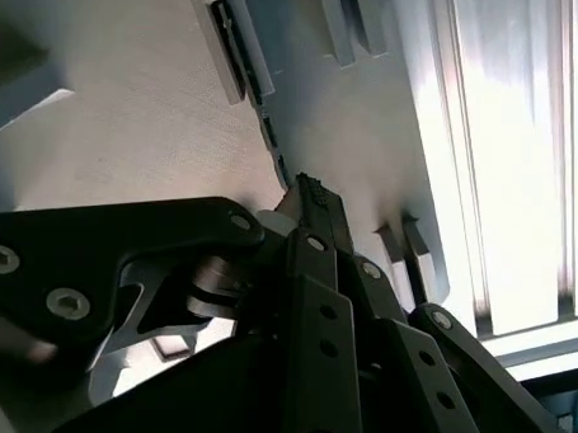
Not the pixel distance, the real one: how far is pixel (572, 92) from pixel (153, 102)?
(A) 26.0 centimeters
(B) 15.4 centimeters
(B)
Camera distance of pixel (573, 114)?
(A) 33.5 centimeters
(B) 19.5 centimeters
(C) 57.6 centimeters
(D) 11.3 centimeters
(B)
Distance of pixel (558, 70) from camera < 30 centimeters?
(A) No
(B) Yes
(B)
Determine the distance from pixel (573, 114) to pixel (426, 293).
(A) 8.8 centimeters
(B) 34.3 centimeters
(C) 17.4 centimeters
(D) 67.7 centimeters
(A)
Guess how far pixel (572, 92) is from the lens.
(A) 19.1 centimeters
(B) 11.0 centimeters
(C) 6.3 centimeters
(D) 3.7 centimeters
(A)
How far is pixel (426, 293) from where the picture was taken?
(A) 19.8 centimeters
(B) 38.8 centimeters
(A)
